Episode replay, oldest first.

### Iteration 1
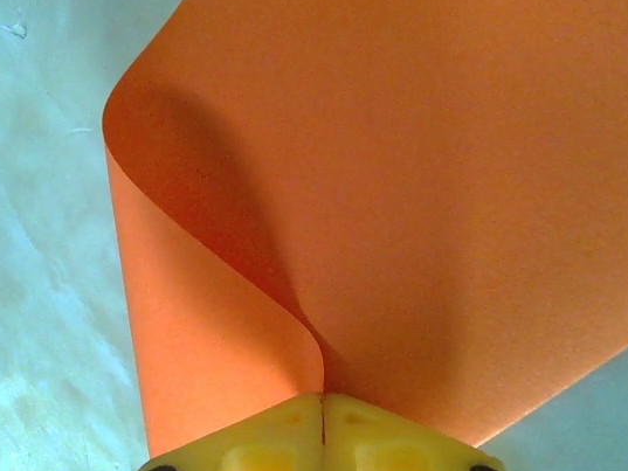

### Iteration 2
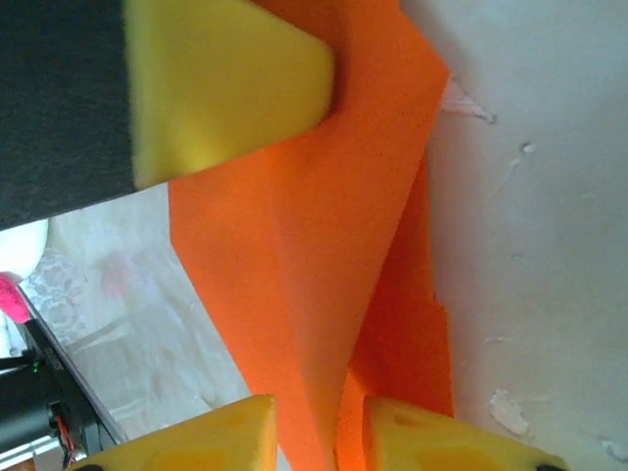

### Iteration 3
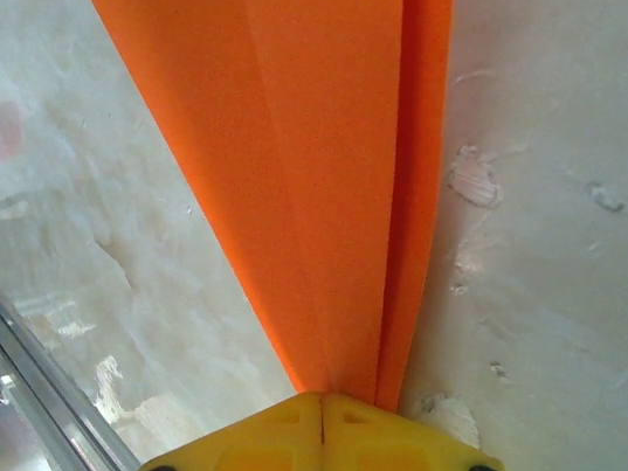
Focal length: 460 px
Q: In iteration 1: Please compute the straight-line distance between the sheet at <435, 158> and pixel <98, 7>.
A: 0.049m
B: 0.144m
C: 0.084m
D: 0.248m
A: C
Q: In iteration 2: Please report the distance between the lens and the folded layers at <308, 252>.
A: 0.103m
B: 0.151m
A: A
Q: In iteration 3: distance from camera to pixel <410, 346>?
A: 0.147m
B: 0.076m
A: B
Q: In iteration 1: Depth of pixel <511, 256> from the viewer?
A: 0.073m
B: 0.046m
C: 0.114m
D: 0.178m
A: A
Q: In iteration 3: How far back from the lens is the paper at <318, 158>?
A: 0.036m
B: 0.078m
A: B
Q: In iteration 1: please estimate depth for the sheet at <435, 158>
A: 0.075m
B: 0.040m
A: A
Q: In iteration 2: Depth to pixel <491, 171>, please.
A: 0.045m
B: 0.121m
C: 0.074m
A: C
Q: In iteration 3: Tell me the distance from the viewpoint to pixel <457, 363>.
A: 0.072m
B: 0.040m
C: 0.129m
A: A
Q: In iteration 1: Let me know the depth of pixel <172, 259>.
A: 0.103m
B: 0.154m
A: A
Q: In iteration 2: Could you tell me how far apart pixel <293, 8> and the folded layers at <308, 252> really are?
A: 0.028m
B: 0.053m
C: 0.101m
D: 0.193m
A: B
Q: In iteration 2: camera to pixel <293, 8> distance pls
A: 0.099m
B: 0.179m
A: A
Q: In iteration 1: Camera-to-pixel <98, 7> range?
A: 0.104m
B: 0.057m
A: A
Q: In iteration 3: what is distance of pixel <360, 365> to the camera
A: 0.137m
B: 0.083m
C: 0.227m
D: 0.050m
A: B
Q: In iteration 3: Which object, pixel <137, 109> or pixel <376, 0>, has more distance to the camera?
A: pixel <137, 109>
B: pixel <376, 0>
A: A
